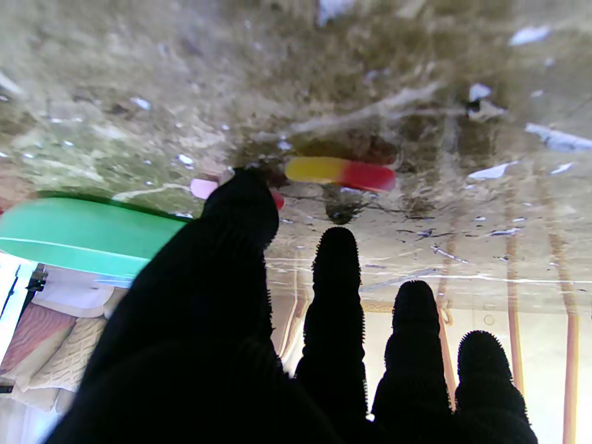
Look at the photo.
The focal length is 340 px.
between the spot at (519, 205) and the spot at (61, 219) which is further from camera the spot at (61, 219)
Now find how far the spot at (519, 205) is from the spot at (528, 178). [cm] approx. 2.2 centimetres
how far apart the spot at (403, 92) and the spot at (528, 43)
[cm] approx. 2.2 centimetres
